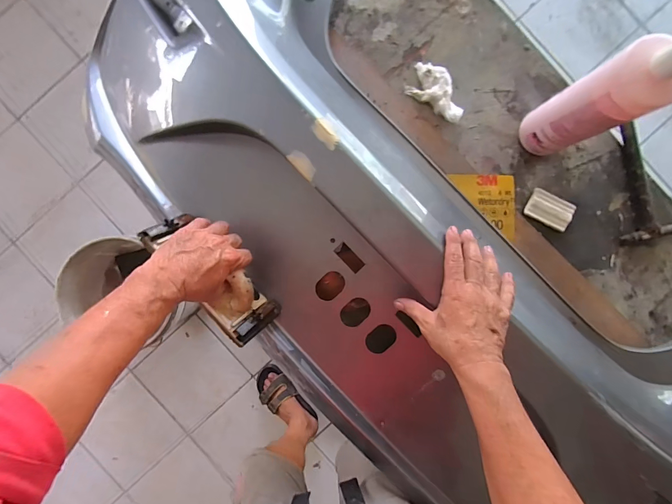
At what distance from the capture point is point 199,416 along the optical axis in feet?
3.914

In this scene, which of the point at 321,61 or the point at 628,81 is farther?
the point at 321,61

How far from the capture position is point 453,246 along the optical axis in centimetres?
44.8

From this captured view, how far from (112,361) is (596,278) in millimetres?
714

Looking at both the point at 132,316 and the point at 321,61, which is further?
the point at 321,61

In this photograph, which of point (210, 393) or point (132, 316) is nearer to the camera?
point (132, 316)

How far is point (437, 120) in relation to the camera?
0.591m

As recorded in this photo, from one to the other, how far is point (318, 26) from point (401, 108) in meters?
0.189

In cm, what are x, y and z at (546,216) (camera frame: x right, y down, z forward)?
(35.5, -5.9, 58.7)

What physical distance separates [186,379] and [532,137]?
1218mm

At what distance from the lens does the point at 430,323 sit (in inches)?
17.01

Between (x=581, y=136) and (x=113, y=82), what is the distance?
828 mm

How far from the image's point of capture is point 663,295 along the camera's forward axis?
0.595m

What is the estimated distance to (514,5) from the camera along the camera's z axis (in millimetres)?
1187

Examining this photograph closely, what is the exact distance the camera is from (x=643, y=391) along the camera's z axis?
49.9 cm

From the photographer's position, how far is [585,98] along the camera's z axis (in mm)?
441

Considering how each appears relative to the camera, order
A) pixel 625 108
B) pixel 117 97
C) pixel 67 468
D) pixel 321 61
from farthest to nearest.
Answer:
pixel 67 468
pixel 117 97
pixel 321 61
pixel 625 108

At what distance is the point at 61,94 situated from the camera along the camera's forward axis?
1.191m

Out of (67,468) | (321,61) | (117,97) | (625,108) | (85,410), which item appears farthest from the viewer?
(67,468)

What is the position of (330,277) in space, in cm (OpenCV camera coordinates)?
(-0.9, 4.1, 55.9)

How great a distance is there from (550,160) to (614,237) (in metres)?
0.169

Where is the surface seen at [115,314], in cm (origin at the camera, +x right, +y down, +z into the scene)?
(-22.1, 6.2, 34.9)

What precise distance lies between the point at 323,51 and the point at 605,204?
541 millimetres
